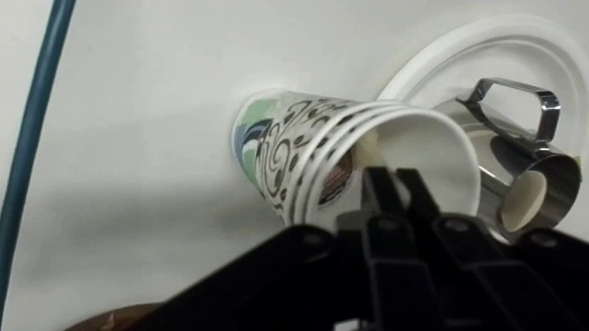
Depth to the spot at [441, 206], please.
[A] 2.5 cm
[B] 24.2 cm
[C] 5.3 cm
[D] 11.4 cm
B
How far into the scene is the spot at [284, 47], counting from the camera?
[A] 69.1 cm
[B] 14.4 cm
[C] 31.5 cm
C
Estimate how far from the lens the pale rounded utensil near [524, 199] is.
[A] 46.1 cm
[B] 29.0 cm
B
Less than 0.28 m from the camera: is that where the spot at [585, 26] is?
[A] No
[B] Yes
A
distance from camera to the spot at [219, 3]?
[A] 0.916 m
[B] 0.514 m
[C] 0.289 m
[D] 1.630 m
C
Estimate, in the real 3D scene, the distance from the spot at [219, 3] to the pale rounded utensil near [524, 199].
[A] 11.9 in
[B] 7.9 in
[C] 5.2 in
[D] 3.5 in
B
